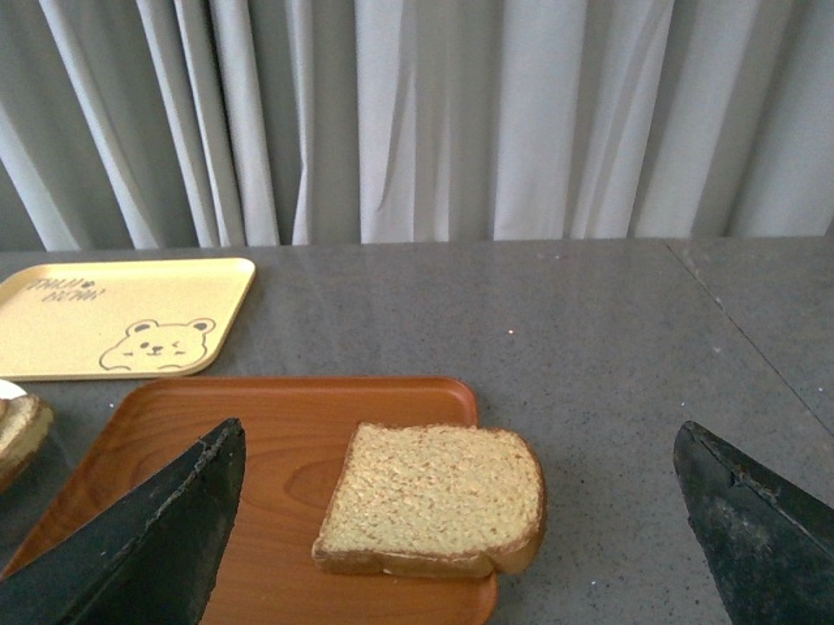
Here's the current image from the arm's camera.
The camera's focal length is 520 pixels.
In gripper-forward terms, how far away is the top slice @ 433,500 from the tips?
~16.0 cm
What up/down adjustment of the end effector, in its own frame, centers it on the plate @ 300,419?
down 22.3 cm
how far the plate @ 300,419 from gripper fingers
~35.9 cm
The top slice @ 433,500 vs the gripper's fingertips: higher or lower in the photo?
lower
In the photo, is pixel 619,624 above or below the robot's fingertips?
below
